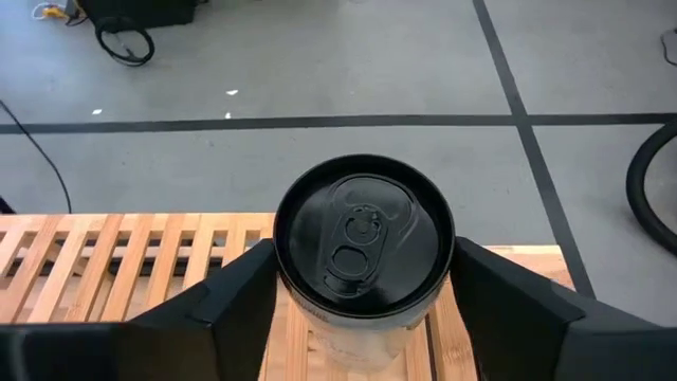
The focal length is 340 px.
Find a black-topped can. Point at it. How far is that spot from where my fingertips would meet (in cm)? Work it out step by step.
Where the fingertips would meet: pixel (369, 251), depth ≈ 10.9 cm
Black-topped can: pixel (363, 233), depth ≈ 10.7 cm
Forward = object depth − fingertip depth = 10.7 − 10.9 = -0.2 cm
Right of the fingertips ≈ -0.2 cm
Down from the fingertips ≈ -0.6 cm
Straight-line distance = √(forward² + right² + down²) = √((-0.2)² + (-0.2)² + (-0.6)²) = 0.7 cm
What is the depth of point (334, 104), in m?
1.841
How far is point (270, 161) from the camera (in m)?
1.643
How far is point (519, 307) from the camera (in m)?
0.071
